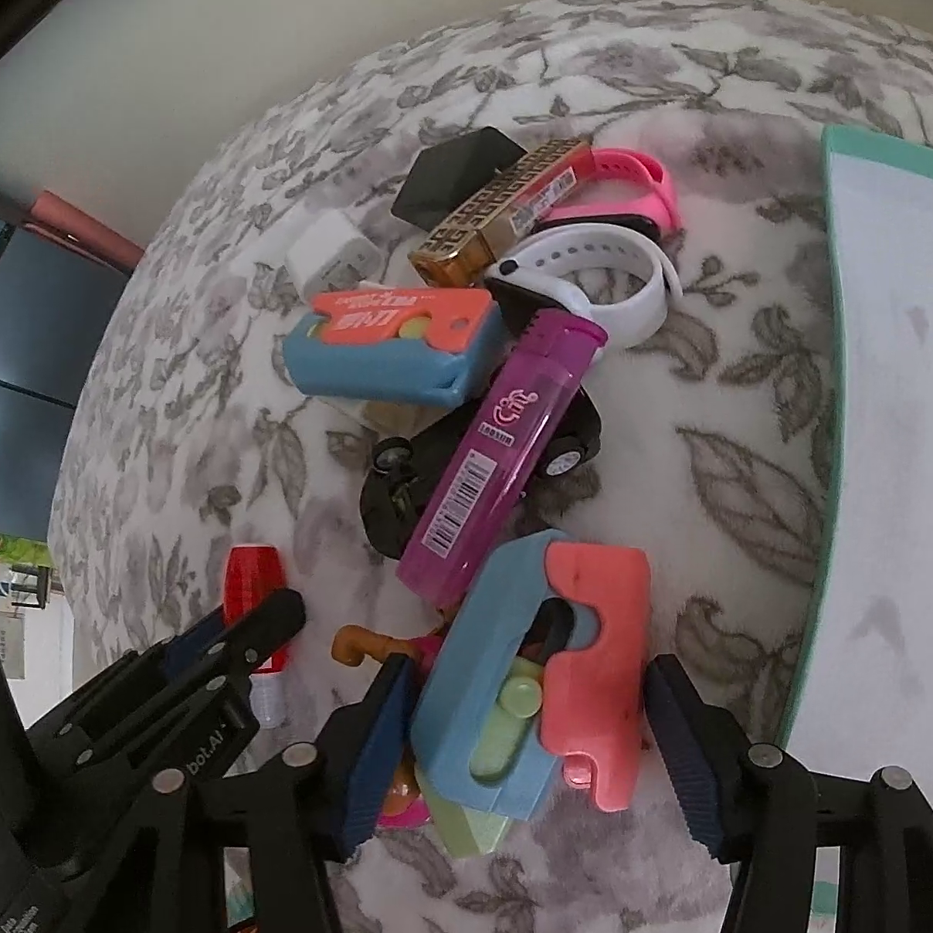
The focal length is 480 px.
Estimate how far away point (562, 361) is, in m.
0.108
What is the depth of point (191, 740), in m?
0.090
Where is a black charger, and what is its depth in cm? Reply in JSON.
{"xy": [461, 175], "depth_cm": 13.5}
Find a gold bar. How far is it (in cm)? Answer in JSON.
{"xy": [496, 206], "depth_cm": 12.5}
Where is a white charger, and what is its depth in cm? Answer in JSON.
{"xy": [330, 256], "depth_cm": 17.1}
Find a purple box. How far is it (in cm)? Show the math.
Position in the image: (503, 449)
Opposite edges: (417, 594), (580, 317)
Apparent span = √((580 − 417)² + (594 − 317)²) = 321 px
True span ≈ 7.9 cm
Depth = focal length × true span ÷ apparent span = 480 × 7.9 ÷ 321 = 11.8 cm
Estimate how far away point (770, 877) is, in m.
0.046
